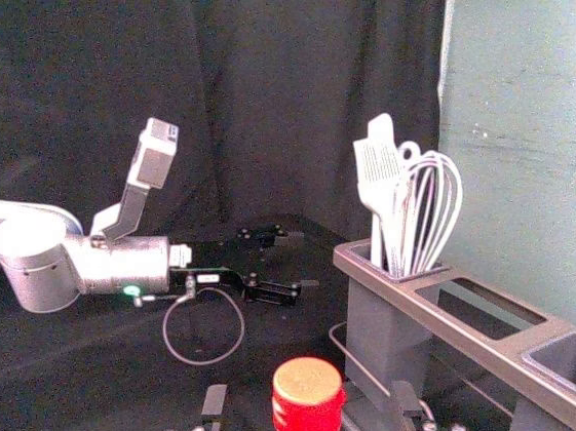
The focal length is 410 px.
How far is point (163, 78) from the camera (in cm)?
71.0
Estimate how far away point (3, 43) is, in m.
0.62
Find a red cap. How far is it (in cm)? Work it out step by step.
Position in the image: (308, 394)
Opposite edges: (272, 401), (344, 401)
Size in pixels = 344 - 272 = 72 px
Actual size ~ 3.0 cm
Depth = focal length * actual size / size in pixels = 410 * 3.0 / 72 = 17.1 cm
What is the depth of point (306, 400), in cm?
15.8
